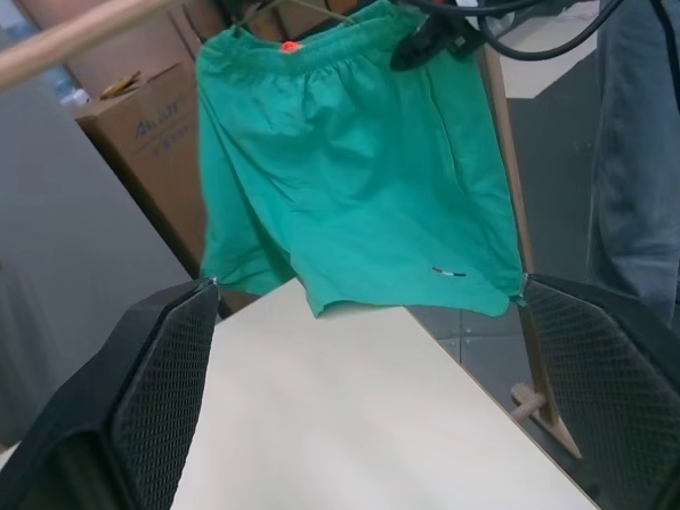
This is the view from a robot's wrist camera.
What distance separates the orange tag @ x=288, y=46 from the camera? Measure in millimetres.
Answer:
473 mm
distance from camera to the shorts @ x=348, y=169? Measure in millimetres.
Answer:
518 mm
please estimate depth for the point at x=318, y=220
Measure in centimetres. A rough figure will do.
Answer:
53 cm
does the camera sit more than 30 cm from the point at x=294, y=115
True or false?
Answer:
True
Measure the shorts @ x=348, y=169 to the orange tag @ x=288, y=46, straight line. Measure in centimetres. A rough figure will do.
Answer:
15 cm
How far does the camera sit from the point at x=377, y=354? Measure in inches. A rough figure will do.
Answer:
15 in
